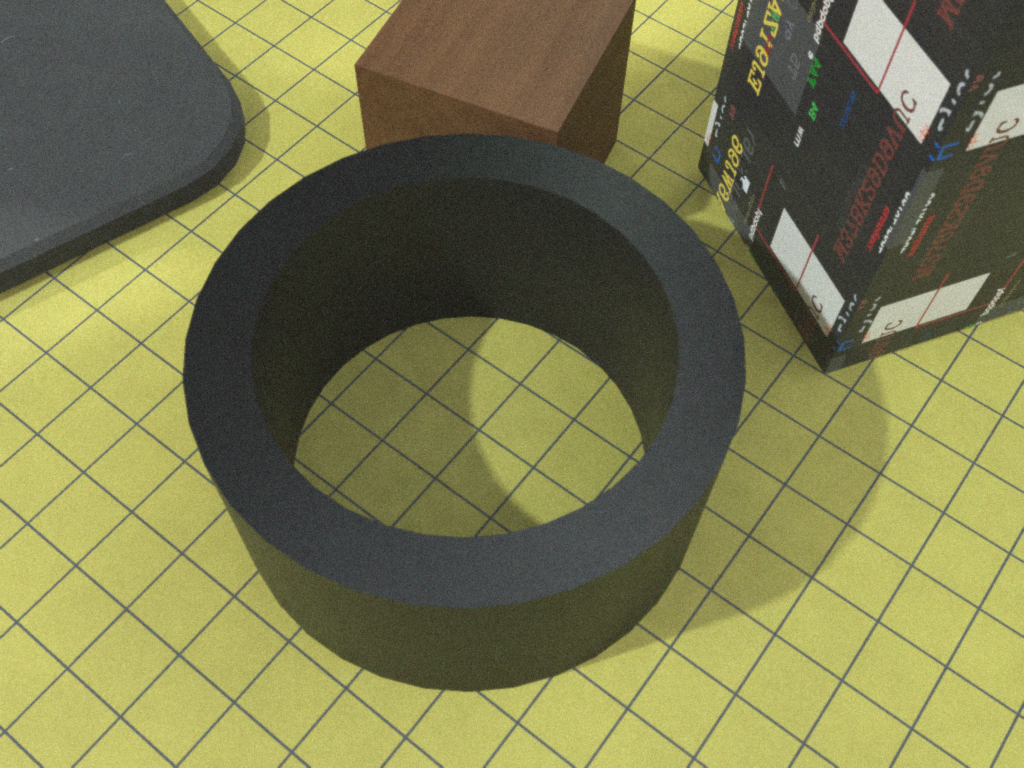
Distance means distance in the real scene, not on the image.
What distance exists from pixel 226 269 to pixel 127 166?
0.081 m

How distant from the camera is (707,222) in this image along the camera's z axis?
26.7cm

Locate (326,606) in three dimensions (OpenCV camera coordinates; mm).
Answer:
(-31, 38, 181)

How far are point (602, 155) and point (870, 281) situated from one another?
0.274 ft

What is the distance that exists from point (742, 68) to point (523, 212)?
6.4cm

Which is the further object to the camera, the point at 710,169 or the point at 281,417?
the point at 710,169

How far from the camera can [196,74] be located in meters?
0.277

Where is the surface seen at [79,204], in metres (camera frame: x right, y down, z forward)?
(-0.103, -0.043, 0.254)

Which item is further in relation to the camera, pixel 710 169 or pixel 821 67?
pixel 710 169

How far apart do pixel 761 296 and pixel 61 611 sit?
16.9cm

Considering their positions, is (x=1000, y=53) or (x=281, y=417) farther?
(x=281, y=417)

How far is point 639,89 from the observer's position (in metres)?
0.291

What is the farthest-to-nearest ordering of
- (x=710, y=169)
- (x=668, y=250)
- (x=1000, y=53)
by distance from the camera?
(x=710, y=169), (x=668, y=250), (x=1000, y=53)

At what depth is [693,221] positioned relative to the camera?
0.877 ft

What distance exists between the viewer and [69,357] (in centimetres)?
24.4

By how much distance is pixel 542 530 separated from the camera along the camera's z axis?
0.172 metres

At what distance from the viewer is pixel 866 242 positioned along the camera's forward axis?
211 mm

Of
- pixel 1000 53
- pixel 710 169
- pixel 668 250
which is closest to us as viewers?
pixel 1000 53

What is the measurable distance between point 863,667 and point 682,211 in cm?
11.8

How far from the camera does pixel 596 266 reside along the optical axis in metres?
0.218

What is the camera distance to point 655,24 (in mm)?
305

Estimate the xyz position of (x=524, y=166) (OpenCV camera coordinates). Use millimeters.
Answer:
(2, -43, 212)

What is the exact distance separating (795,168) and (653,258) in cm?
5.0
